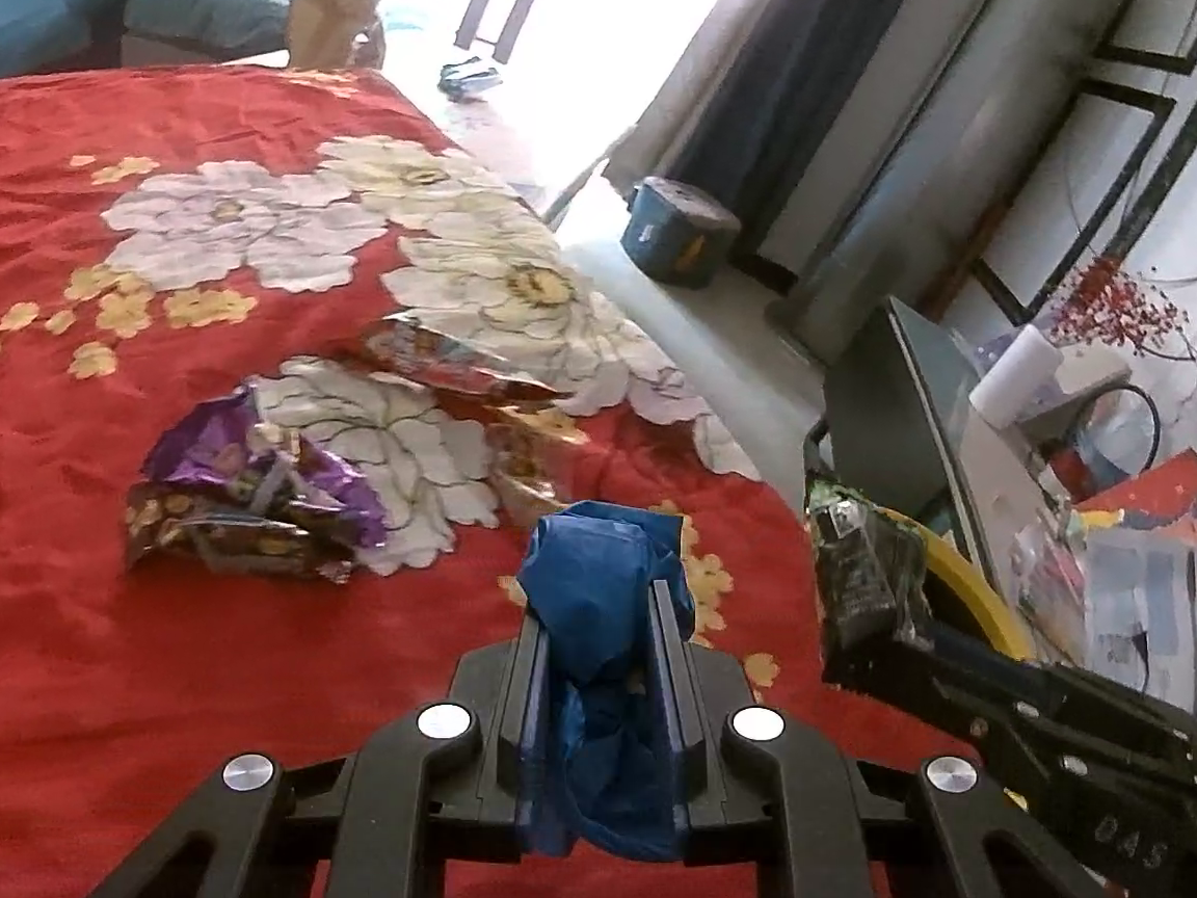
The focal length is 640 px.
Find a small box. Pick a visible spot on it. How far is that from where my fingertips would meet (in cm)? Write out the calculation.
Where the fingertips would meet: pixel (599, 609), depth ≈ 13.1 cm
Small box: pixel (683, 231), depth ≈ 177.9 cm
Forward = object depth - fingertip depth = 177.9 - 13.1 = 164.8 cm
Right of the fingertips ≈ 24.1 cm
Down from the fingertips ≈ -64.8 cm
Straight-line distance = √(forward² + right² + down²) = √(164.8² + 24.1² + (-64.8)²) = 178.7 cm
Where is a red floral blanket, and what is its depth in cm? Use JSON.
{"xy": [76, 255], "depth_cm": 22.5}
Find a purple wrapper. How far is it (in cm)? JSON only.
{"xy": [227, 451], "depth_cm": 17.9}
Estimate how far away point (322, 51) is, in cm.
78.4
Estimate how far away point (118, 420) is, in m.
0.186
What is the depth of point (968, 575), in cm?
47.2
